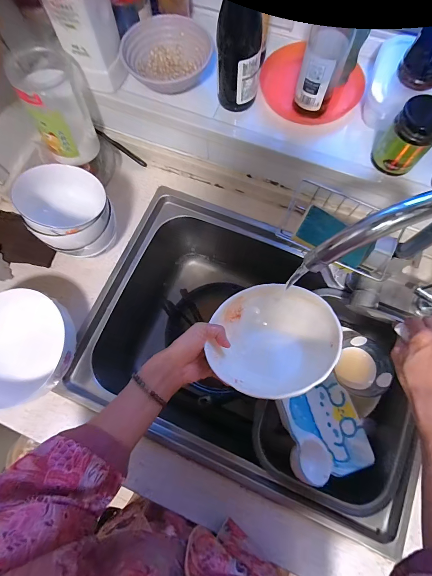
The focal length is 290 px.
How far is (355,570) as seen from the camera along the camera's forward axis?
0.433 metres

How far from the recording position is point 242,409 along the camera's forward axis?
2.219 feet

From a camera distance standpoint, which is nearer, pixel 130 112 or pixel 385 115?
pixel 385 115

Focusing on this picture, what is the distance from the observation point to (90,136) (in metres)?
0.575

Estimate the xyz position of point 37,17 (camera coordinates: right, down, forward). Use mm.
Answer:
(-324, -490, 532)

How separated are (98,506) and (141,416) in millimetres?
97

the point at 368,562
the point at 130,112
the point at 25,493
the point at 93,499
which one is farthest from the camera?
the point at 130,112

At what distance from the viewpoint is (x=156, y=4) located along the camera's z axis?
543 mm

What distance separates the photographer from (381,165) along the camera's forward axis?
0.479 metres

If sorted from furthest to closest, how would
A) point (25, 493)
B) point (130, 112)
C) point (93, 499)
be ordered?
point (130, 112)
point (93, 499)
point (25, 493)

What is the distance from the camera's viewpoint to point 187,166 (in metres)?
0.628

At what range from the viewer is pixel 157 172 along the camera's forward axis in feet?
2.135

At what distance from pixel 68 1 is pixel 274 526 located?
83.5cm

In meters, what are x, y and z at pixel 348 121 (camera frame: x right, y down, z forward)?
(0.234, -0.292, 0.517)

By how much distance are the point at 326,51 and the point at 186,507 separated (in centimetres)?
71.8

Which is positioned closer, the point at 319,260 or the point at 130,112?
the point at 319,260

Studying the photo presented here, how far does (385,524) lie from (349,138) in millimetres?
632

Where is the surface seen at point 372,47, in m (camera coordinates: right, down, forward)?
(0.286, -0.440, 0.537)

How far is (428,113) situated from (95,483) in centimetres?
63.3

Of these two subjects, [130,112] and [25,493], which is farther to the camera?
[130,112]

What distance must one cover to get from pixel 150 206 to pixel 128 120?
17.0 cm

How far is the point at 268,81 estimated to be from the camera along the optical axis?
563 mm

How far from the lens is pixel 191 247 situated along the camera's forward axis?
72.5cm
